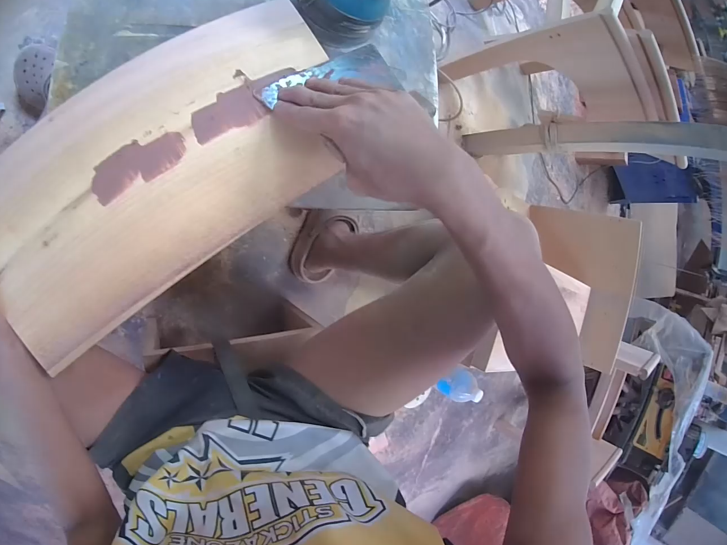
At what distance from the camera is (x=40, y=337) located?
0.654 ft

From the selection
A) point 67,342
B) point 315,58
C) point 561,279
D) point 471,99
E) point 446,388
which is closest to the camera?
point 67,342

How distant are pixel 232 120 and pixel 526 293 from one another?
0.930 feet

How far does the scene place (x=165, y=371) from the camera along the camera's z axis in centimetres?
38.6

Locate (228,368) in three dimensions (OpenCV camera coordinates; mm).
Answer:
(-183, 134, 442)

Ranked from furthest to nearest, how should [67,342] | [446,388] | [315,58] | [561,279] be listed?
[446,388] > [561,279] > [315,58] > [67,342]

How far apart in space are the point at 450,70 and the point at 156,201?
31.55 inches

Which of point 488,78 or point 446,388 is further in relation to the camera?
point 488,78

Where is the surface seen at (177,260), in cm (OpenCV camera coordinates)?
(-15.6, -1.1, 26.5)

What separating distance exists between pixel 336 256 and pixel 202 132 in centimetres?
38.5

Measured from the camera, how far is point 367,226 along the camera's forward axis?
79.9 cm

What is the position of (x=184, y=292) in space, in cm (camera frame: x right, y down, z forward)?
(-34.8, 3.9, 61.7)

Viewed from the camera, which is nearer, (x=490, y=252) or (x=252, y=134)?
(x=490, y=252)

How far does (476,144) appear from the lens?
89.4 cm

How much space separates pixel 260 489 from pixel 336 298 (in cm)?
56.2

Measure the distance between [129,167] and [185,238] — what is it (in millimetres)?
80

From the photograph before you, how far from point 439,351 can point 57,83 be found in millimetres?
481

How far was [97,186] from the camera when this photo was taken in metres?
0.216

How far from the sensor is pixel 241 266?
0.672m

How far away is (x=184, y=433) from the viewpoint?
319mm

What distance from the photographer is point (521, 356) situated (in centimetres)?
28.8

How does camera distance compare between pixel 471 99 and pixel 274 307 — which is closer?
pixel 274 307

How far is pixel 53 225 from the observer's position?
198 mm
